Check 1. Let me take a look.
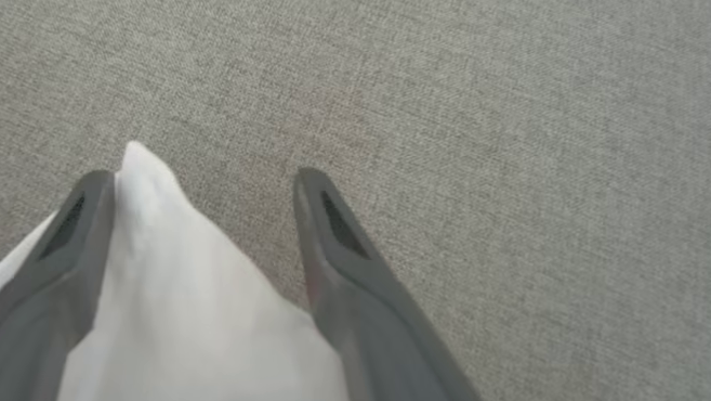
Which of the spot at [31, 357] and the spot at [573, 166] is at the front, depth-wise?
The spot at [31, 357]

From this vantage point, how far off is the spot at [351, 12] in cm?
Approx. 16 cm

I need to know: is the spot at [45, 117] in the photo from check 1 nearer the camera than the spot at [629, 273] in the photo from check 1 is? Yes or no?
Yes

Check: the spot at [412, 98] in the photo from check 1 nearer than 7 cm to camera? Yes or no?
No

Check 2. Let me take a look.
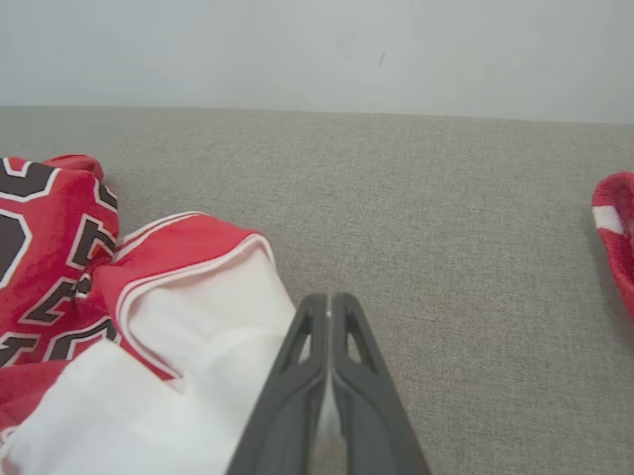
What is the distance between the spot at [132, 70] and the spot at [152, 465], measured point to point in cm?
Approx. 63 cm

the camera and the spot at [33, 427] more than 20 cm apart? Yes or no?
No

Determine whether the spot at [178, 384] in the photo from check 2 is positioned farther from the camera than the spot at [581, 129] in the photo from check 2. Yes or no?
No

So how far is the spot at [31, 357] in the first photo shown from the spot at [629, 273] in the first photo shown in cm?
Approx. 15 cm

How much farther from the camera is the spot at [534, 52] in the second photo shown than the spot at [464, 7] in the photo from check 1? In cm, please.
30 cm

